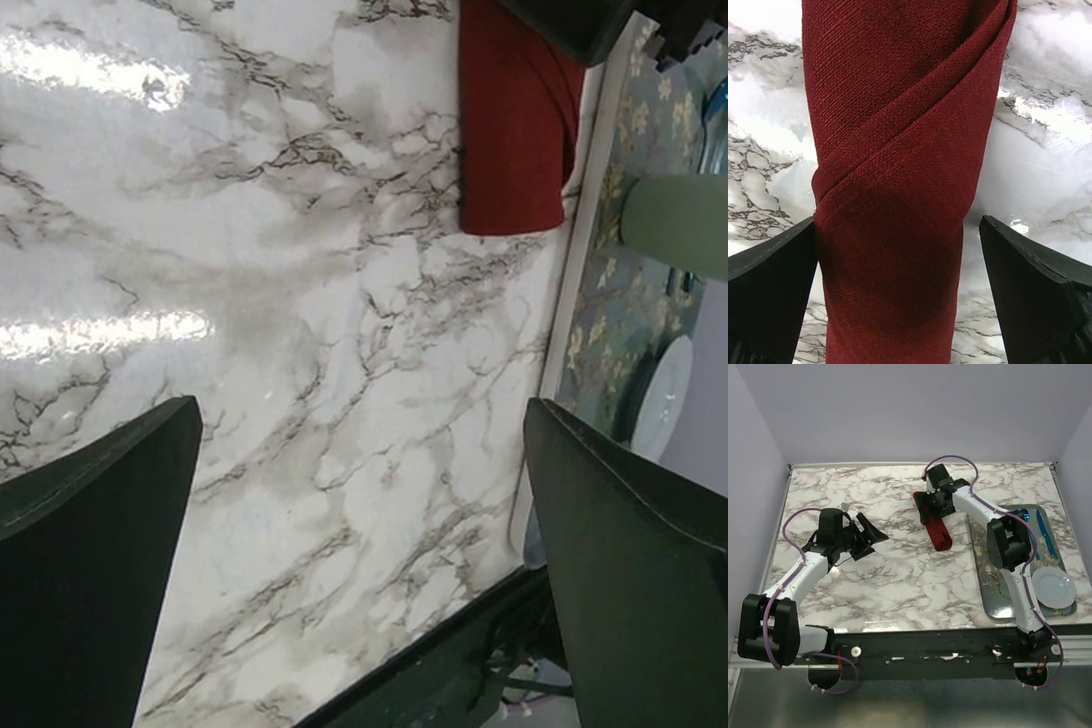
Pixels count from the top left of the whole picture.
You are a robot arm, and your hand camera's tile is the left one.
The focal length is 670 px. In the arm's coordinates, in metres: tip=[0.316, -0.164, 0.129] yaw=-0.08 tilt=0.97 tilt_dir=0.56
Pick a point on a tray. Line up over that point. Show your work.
Tray: pixel (614, 302)
Going straight down, the gripper lands at: (107, 305)
Gap right in the picture ≈ 0.410 m
Gap up in the picture ≈ -0.102 m
Picture right, in the arm's axes = (cos(yaw), sin(yaw)) = (cos(-0.08), sin(-0.08)) = (0.997, -0.080)
Picture up, in the arm's axes = (-sin(yaw), cos(yaw)) = (0.080, 0.997)
Move = gap right * picture right + gap up * picture up = 0.410 * (0.997, -0.080) + (-0.102) * (0.080, 0.997) = (0.401, -0.134) m
Target = tip + move = (0.316, -0.164) + (0.401, -0.134) = (0.717, -0.298) m
Distance to move = sqrt(0.401^2 + (-0.134)^2) = 0.423 m
Lined up to begin with (within 0.02 m)? 0.423 >= 0.02, so no
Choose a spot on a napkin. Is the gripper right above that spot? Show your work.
Napkin: pixel (517, 115)
Going straight down, the gripper lands at: (107, 305)
Gap right in the picture ≈ 0.188 m
Gap up in the picture ≈ 0.052 m
Picture right, in the arm's axes = (cos(yaw), sin(yaw)) = (cos(-0.08), sin(-0.08)) = (0.997, -0.080)
Picture up, in the arm's axes = (-sin(yaw), cos(yaw)) = (0.080, 0.997)
Move = gap right * picture right + gap up * picture up = 0.188 * (0.997, -0.080) + 0.052 * (0.080, 0.997) = (0.192, 0.037) m
Target = tip + move = (0.316, -0.164) + (0.192, 0.037) = (0.508, -0.127) m
Distance to move = sqrt(0.192^2 + 0.037^2) = 0.196 m
Lined up (within 0.02 m)? 0.196 >= 0.02, so no
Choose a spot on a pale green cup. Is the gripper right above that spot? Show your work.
Pale green cup: pixel (712, 230)
Going straight down, the gripper lands at: (107, 305)
Gap right in the picture ≈ 0.385 m
Gap up in the picture ≈ -0.028 m (measured parallel to the ground, though from here the point appears above the landing spot)
Picture right, in the arm's axes = (cos(yaw), sin(yaw)) = (cos(-0.08), sin(-0.08)) = (0.997, -0.080)
Picture up, in the arm's axes = (-sin(yaw), cos(yaw)) = (0.080, 0.997)
Move = gap right * picture right + gap up * picture up = 0.385 * (0.997, -0.080) + (-0.028) * (0.080, 0.997) = (0.382, -0.059) m
Target = tip + move = (0.316, -0.164) + (0.382, -0.059) = (0.698, -0.223) m
Distance to move = sqrt(0.382^2 + (-0.059)^2) = 0.387 m
Lined up (within 0.02 m)? 0.387 >= 0.02, so no
